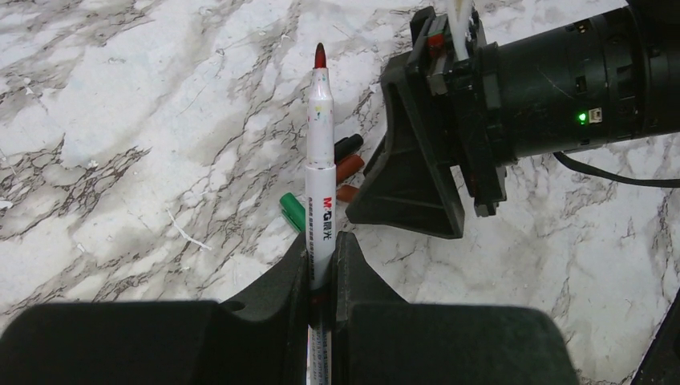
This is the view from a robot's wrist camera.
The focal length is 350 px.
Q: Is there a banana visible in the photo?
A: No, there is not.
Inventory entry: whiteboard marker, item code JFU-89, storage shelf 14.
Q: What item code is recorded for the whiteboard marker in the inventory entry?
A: The recorded item code is JFU-89.
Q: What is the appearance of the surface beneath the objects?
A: The surface is white with grey, marble-like veining.
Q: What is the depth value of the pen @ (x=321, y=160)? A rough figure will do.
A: 4in.
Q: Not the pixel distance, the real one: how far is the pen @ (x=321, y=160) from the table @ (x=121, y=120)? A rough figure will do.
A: 9in.
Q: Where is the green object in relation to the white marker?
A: The green object is next to the white marker, on its left side.
